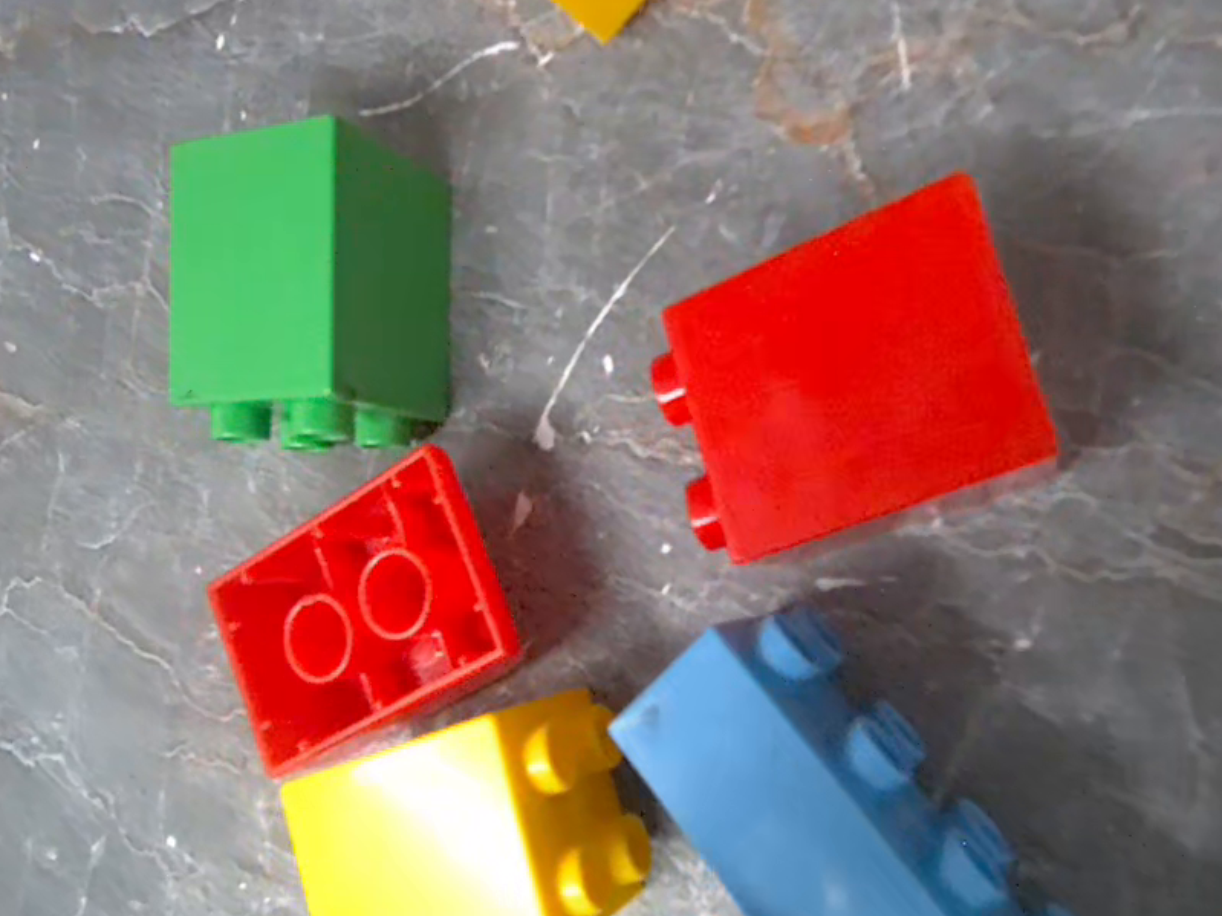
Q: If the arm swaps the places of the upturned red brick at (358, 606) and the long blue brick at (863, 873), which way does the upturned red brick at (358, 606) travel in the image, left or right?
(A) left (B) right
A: (B)
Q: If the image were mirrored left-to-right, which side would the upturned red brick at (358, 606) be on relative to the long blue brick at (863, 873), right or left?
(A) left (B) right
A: (B)
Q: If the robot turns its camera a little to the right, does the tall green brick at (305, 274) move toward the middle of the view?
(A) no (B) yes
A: (A)
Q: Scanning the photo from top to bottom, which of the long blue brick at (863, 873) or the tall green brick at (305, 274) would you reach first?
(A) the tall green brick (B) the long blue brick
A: (A)
